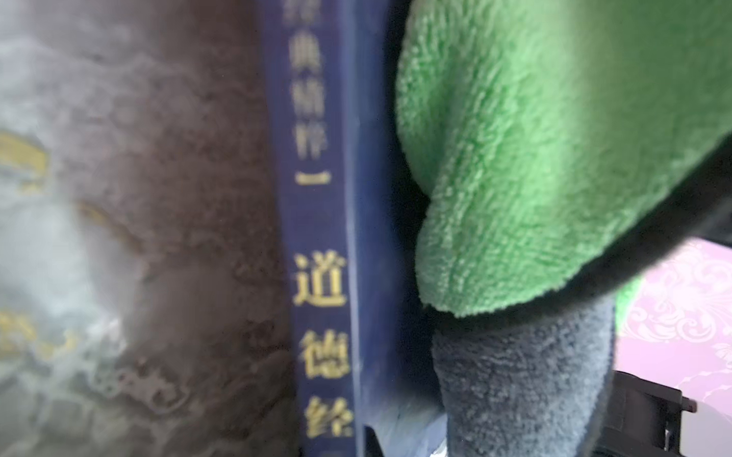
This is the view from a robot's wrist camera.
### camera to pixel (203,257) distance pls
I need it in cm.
5.8

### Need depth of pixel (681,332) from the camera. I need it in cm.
56.1

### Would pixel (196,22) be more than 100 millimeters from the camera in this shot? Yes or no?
No.

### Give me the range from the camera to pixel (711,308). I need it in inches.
21.1

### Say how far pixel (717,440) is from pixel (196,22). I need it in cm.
44.1

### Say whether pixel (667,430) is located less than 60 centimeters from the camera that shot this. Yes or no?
Yes.

